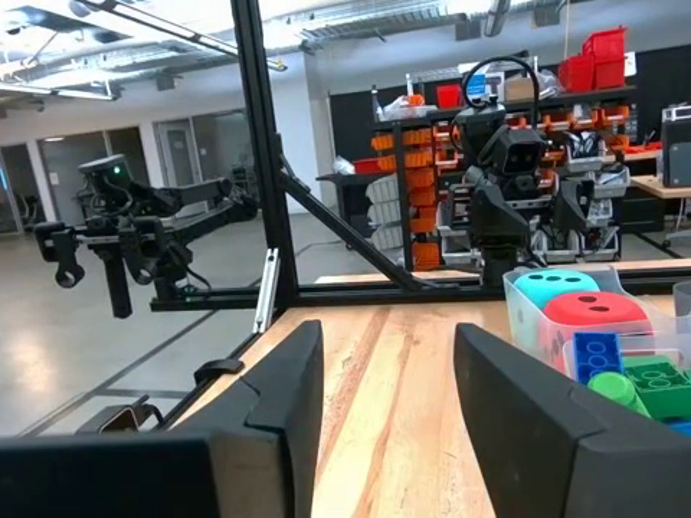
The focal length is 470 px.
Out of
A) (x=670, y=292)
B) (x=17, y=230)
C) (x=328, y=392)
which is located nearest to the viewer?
(x=328, y=392)

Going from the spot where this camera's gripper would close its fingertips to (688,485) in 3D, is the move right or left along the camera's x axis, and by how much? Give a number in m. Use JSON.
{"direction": "right", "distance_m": 0.020}

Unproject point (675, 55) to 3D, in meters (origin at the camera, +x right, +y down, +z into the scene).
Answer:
(2.547, -1.571, 3.557)

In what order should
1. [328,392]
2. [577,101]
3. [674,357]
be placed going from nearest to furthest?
[674,357]
[328,392]
[577,101]

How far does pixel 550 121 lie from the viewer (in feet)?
6.996

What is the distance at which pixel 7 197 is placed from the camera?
5184 millimetres

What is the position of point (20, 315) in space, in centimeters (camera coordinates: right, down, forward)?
(-274.8, 48.1, 391.9)

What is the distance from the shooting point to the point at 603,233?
208.7cm

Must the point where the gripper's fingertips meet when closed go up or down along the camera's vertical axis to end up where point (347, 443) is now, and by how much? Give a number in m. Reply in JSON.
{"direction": "down", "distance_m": 0.148}

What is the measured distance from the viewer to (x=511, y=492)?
0.251ft

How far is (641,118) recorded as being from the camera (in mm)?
3609

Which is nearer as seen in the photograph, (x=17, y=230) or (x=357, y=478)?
(x=357, y=478)

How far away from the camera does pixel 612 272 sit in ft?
1.975

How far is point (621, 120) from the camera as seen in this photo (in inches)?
79.88

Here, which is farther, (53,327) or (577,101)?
(53,327)

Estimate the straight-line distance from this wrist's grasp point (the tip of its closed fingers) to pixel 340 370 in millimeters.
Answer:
466

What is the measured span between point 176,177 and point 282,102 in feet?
4.767

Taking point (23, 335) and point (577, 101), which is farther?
point (23, 335)

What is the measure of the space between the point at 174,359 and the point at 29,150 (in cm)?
381.7

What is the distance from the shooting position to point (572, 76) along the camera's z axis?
207.9 cm

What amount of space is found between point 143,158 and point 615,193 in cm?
473.9

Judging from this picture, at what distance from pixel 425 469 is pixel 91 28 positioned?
17.572 feet

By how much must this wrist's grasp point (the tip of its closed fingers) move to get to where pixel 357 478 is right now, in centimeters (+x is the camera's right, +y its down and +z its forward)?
(-0.1, 15.8, 26.5)

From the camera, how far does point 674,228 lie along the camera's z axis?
12.089ft

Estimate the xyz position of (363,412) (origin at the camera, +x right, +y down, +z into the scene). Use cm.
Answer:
(1.8, 15.4, 46.7)

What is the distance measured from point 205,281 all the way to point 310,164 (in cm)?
421.2

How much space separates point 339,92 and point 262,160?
4417 millimetres
